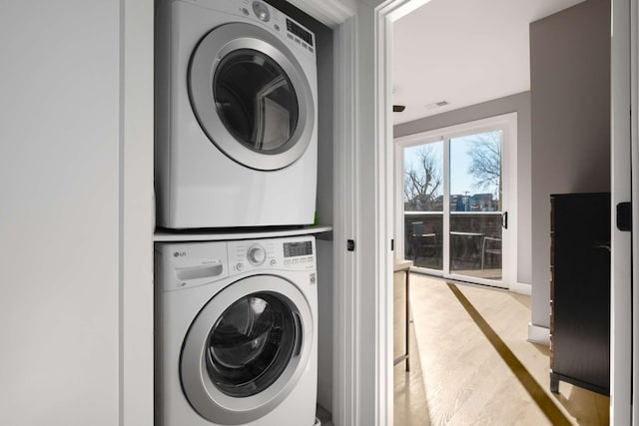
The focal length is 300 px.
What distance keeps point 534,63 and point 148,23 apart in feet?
9.02

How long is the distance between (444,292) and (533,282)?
58.1 inches

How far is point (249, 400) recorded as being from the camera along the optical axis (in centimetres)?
106

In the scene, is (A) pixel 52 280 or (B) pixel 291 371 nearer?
(A) pixel 52 280

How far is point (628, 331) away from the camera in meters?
0.81

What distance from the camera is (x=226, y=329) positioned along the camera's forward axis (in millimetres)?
1063

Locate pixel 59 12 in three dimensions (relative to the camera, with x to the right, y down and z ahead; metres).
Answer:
(-0.59, -0.46, 0.68)

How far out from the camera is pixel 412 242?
5.26 m

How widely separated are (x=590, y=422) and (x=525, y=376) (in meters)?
0.40

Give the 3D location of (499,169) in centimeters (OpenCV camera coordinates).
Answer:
(247, -60, 409)

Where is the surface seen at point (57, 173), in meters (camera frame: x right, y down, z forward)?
(-0.60, -0.09, 0.68)

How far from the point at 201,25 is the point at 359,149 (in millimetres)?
742

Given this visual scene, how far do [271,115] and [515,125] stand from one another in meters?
3.89

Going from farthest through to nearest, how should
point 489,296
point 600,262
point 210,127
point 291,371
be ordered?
point 489,296, point 600,262, point 291,371, point 210,127

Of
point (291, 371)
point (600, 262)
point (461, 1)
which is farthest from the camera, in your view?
point (461, 1)

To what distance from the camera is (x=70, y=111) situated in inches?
27.2

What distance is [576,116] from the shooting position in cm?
213

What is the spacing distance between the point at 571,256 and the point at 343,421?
1.59 meters

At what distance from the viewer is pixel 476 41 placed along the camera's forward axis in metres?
2.65

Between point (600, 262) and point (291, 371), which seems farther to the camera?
point (600, 262)

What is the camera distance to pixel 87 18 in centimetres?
71

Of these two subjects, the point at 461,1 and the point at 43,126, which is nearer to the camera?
the point at 43,126

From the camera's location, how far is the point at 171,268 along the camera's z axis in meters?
0.90
